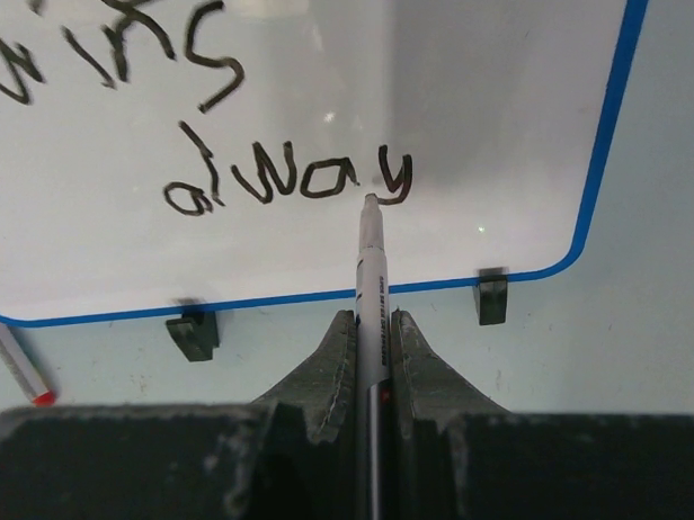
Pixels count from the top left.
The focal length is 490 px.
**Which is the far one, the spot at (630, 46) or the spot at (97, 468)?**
the spot at (630, 46)

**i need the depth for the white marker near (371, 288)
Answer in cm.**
approx. 14.4cm

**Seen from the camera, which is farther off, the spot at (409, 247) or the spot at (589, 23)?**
the spot at (409, 247)

